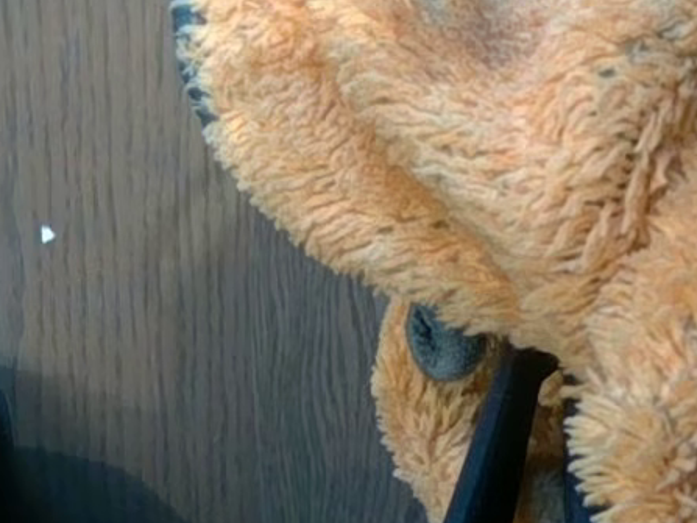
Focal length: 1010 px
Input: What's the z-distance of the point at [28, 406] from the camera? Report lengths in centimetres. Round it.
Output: I'd estimate 55 centimetres.
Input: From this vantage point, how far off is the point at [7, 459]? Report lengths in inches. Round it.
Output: 22 inches from the camera.
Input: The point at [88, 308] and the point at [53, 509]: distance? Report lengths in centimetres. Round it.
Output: Looks like 13 centimetres.
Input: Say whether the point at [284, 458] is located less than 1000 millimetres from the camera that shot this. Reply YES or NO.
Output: YES
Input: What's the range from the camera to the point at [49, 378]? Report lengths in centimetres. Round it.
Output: Approximately 54 centimetres.
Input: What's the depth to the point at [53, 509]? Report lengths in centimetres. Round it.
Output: The camera is 57 centimetres from the point at [53, 509].
